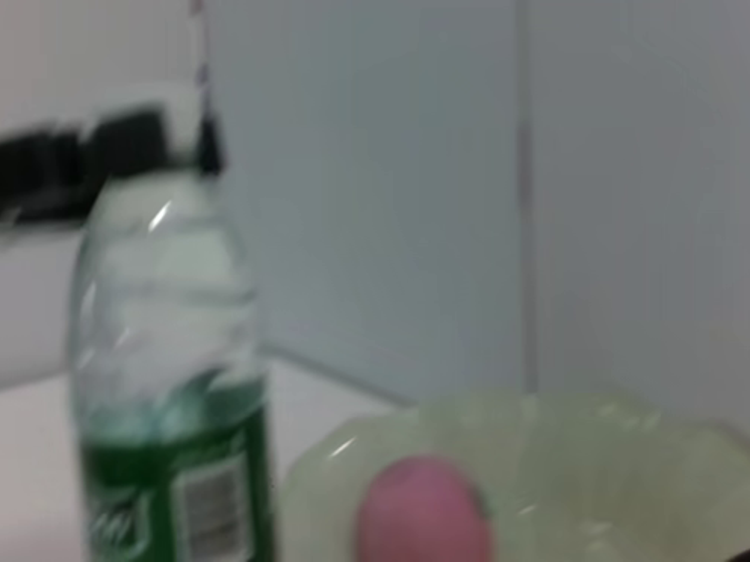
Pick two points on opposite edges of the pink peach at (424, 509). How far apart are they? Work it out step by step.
Physical size ≈ 5.4 cm
Endpoints: (359, 509), (483, 509)
Size in the image = 483 - 359 = 124 px
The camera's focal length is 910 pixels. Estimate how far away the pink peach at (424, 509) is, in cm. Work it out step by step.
Distance from the camera = focal length × physical size / size in the image = 910 × 5.4 / 124 = 39.6 cm
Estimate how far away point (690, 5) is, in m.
0.43
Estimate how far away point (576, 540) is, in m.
0.45
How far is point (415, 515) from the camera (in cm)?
39.1
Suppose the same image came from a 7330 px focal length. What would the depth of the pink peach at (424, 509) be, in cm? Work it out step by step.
Distance from the camera = focal length × physical size / size in the image = 7330 × 5.4 / 124 = 319.2 cm
